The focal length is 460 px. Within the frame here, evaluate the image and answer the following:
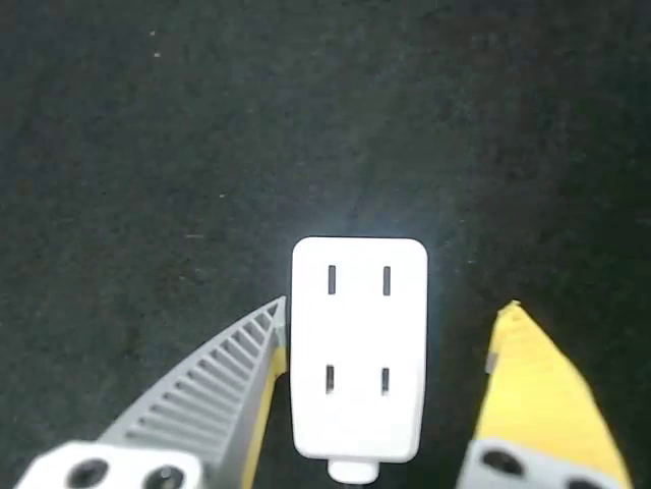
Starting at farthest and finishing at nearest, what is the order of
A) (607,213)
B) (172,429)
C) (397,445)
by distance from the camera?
1. (607,213)
2. (397,445)
3. (172,429)

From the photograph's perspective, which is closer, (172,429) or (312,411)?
(172,429)

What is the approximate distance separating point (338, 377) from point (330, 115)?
3.03 inches

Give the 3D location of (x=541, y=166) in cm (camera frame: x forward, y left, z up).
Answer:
(13.6, -6.6, 2.1)

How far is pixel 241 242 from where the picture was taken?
0.475 feet

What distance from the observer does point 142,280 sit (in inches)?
5.81

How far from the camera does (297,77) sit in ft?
0.468

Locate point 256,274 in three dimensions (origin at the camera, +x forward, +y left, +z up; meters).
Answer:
(0.144, 0.018, -0.011)

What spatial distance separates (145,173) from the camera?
5.78 inches

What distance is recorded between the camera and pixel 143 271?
0.148 m

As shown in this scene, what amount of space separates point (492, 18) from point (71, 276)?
0.498 feet

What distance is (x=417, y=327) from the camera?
111mm

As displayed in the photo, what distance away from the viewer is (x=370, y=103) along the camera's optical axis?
14.0 centimetres

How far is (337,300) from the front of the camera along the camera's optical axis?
11.2cm

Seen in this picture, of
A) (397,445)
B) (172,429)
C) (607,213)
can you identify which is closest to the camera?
(172,429)

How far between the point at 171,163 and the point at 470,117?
0.092 metres

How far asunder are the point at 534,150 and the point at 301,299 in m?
0.082

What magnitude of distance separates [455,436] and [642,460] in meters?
0.053

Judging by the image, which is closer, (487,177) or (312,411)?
(312,411)

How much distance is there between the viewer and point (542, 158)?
13.6 centimetres

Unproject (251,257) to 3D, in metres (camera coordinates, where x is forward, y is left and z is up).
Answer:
(0.145, 0.020, -0.006)

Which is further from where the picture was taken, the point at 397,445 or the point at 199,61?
the point at 199,61

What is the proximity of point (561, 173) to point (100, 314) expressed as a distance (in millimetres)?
147
